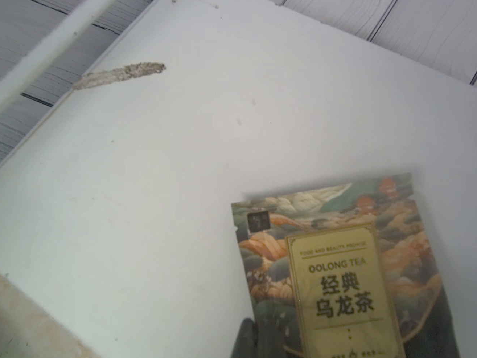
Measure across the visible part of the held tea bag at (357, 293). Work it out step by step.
Physical size ≈ 7.9 cm
Edges: (255, 317), (439, 275)
Size in pixels = √((439 - 255)² + (317 - 275)²) = 189 px
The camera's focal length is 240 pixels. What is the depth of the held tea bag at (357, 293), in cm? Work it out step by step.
Depth = focal length × physical size / size in pixels = 240 × 7.9 / 189 = 10.0 cm
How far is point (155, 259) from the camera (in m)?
0.109
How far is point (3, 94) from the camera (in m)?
0.107
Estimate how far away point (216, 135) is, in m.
0.129
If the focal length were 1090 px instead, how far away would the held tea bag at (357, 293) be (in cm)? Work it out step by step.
Depth = focal length × physical size / size in pixels = 1090 × 7.9 / 189 = 45.6 cm
